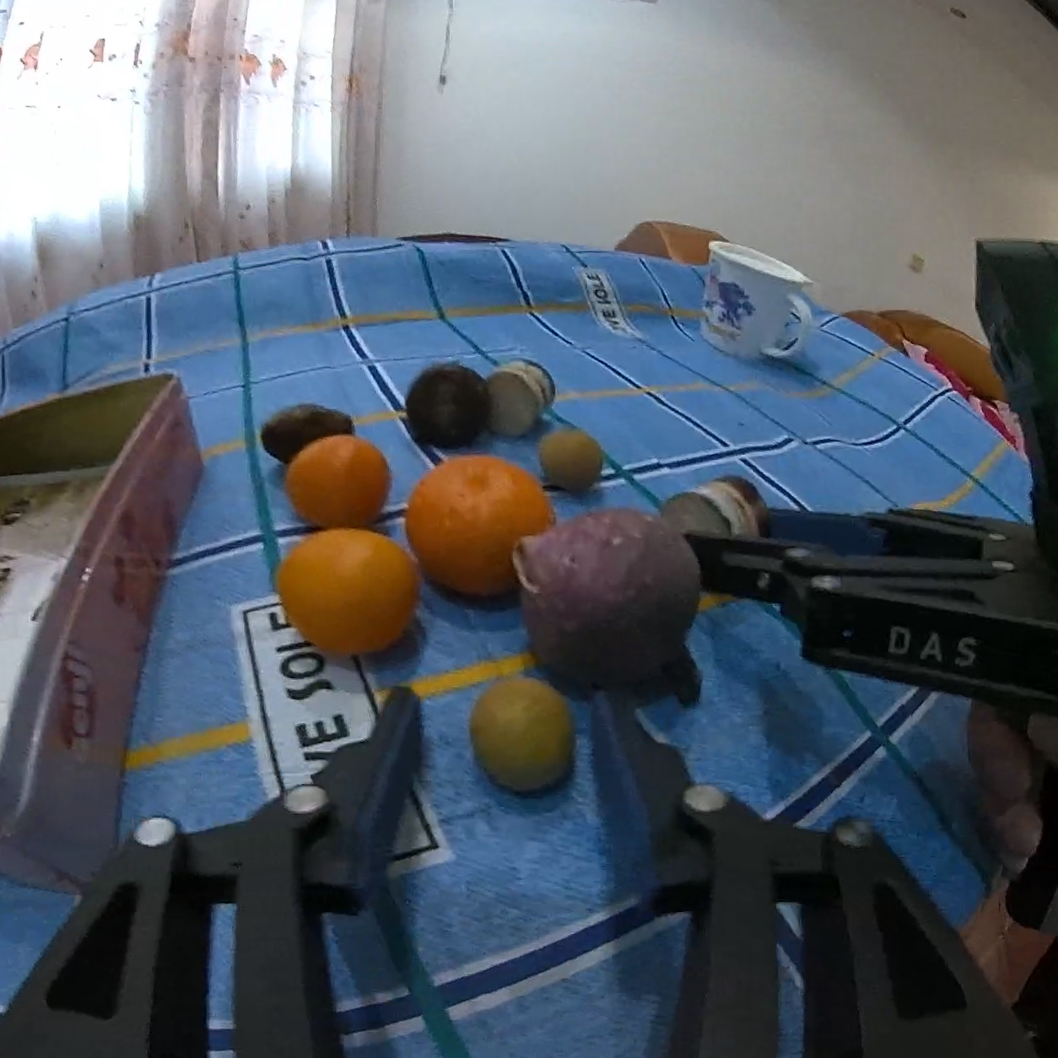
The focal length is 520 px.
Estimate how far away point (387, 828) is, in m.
0.083
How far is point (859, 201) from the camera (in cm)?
165.7
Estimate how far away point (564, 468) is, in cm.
20.7
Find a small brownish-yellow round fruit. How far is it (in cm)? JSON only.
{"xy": [521, 731], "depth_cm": 11.0}
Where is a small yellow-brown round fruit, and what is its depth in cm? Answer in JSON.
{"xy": [569, 452], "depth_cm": 20.7}
